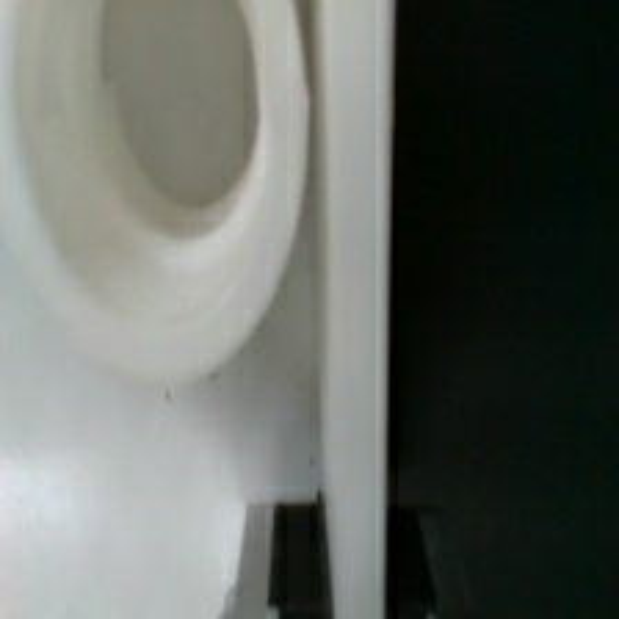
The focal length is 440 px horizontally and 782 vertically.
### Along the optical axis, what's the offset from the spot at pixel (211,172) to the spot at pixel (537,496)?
about 3.2 centimetres

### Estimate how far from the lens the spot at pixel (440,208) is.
about 8.4 centimetres

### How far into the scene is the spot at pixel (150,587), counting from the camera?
about 7.9 centimetres

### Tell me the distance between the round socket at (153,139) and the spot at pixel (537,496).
about 9.0 centimetres

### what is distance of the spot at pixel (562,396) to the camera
about 9.5 centimetres

